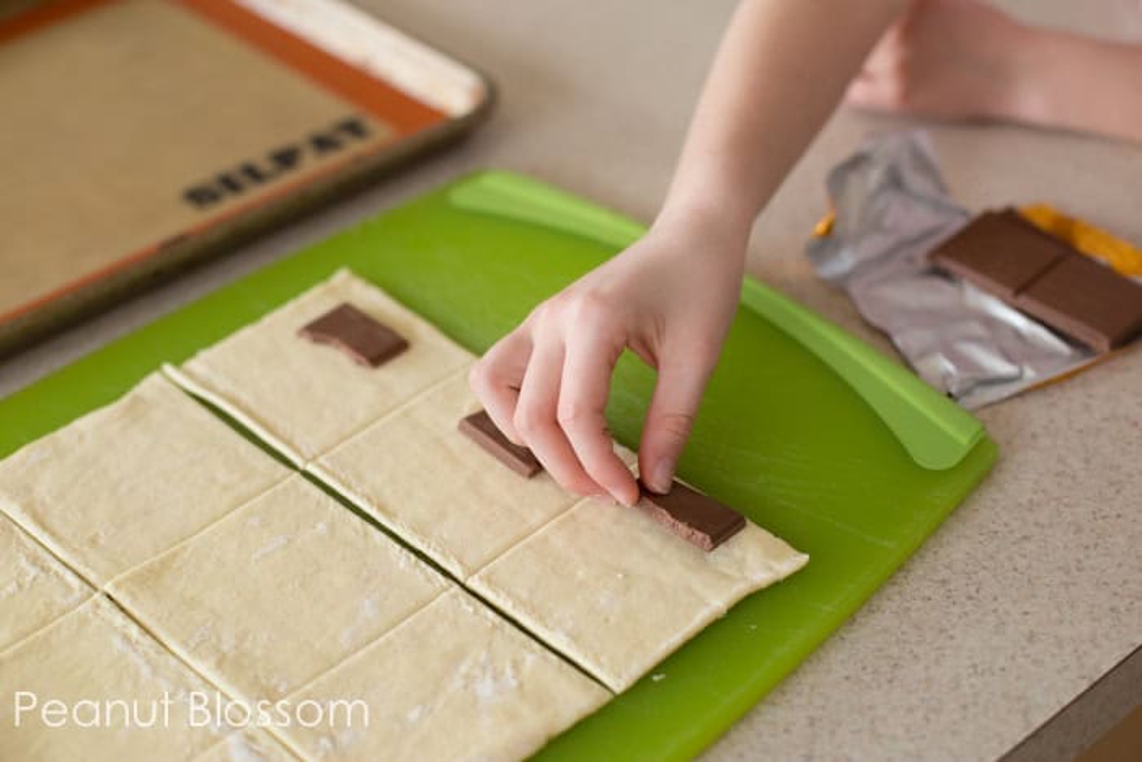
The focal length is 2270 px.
When you look at this picture and think about how far things are from the camera, which would you say is nearer, the square of dough seen at (x=278, y=593) or the silver foil wrapper seen at (x=919, y=292)? Reply in plain English.
Comparing the square of dough seen at (x=278, y=593) with the silver foil wrapper seen at (x=919, y=292), the nearer to the camera is the square of dough.
100 centimeters — is the point at (x=578, y=550) closer than that to the camera? Yes or no?
Yes
What's the range from the camera to the point at (x=761, y=625)? Reply in plain English.
Seen from the camera, the point at (x=761, y=625) lies at a depth of 64 centimeters.
